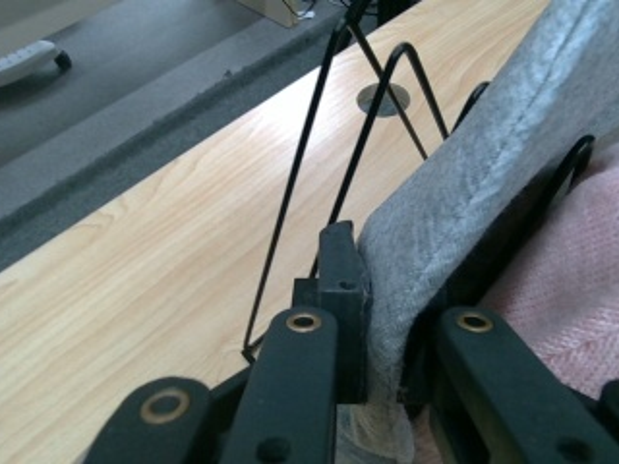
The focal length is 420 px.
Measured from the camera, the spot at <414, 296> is 76 millimeters away.
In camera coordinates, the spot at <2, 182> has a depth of 1252 millimeters.
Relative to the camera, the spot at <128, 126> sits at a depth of 1327 millimeters.
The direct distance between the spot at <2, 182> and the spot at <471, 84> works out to 1361 millimeters.
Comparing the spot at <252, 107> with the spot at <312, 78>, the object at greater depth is the spot at <252, 107>.
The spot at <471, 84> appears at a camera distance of 391 millimeters.
